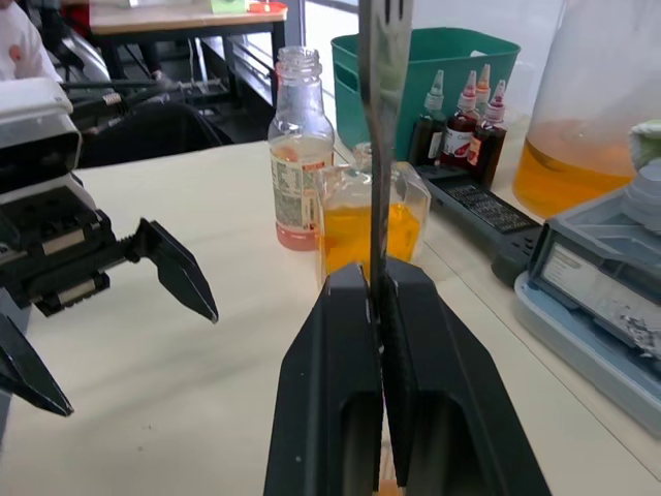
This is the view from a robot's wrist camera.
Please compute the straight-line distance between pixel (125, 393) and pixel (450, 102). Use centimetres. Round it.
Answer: Around 47 cm.
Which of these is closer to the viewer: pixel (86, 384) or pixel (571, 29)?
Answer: Pixel (86, 384).
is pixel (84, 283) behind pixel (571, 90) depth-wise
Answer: No.
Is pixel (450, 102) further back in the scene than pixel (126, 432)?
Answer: Yes.
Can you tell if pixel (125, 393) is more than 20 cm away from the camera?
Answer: Yes.
